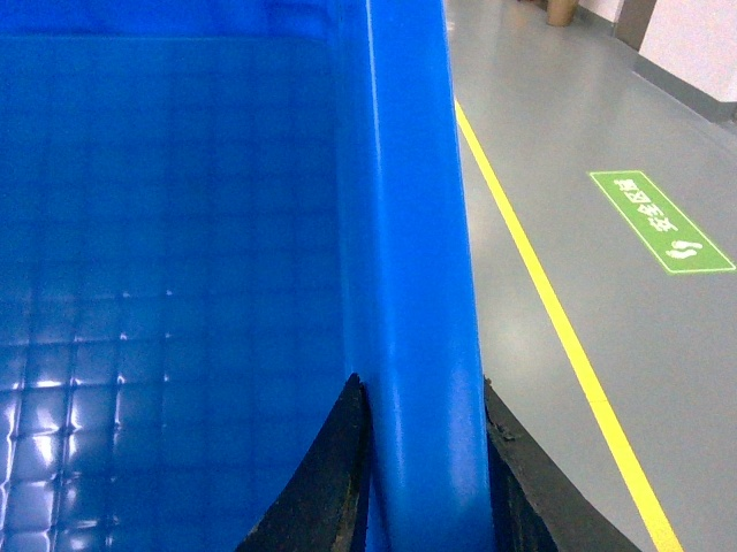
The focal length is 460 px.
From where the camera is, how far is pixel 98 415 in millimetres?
212

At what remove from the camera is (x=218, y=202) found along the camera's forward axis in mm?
239

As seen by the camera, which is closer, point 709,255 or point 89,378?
point 89,378

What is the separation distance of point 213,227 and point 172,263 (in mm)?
28

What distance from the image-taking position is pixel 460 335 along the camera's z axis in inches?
2.90

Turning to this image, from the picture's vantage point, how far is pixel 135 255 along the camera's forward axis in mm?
230

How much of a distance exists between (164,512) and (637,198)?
2287 mm

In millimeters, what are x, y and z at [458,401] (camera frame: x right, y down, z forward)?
(13, 18, 72)

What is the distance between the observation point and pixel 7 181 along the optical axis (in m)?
0.231

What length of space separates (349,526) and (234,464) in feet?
0.544

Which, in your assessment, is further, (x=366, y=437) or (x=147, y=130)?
(x=147, y=130)

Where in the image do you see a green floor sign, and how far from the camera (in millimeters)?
(660, 221), 1934 millimeters

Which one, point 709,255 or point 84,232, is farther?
point 709,255

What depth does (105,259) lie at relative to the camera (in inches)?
8.98

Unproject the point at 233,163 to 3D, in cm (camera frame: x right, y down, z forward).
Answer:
(-7.7, -6.4, 24.3)

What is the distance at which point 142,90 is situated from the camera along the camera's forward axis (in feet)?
0.805

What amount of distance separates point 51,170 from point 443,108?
0.237 metres

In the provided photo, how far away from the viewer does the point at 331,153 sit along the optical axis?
0.815 ft
